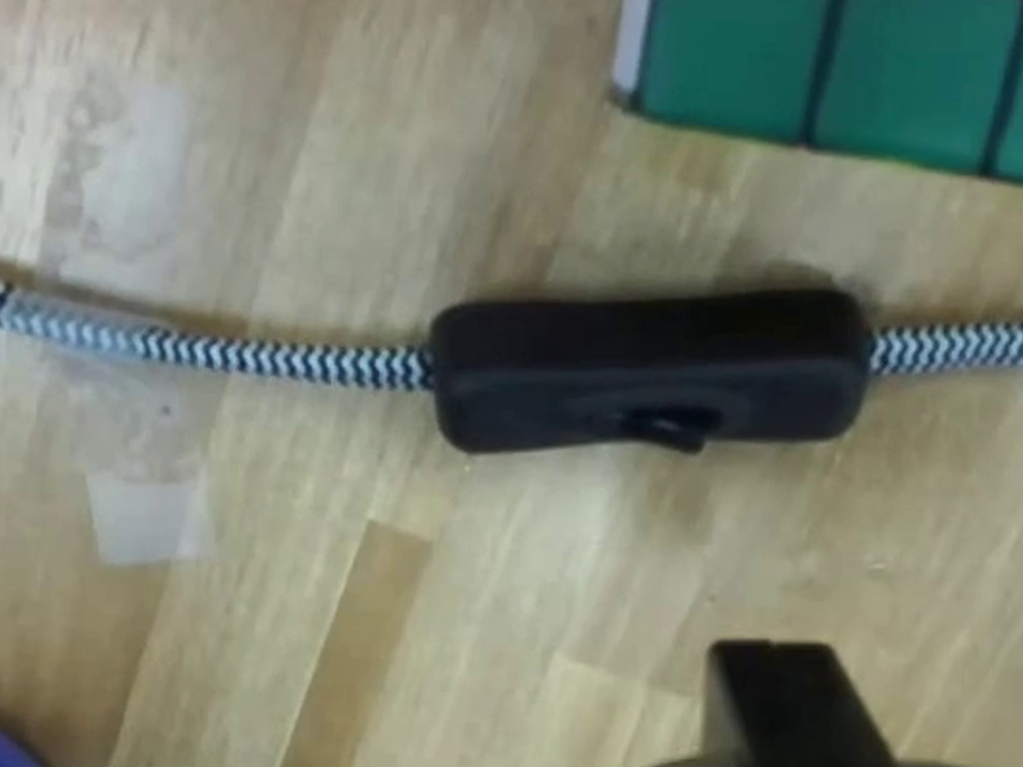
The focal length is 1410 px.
Does hugging the left side of the frame give less or more clearance from the black inline switch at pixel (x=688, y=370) than hugging the right side?
more

If this photo were rotated 90 degrees clockwise, would the green-faced puzzle cube at pixel (x=910, y=14) be above or below the black inline switch?
below

In a top-to-bottom list of what's in the photo, would the black inline switch be placed ahead of the green-faced puzzle cube at pixel (x=910, y=14)?
no

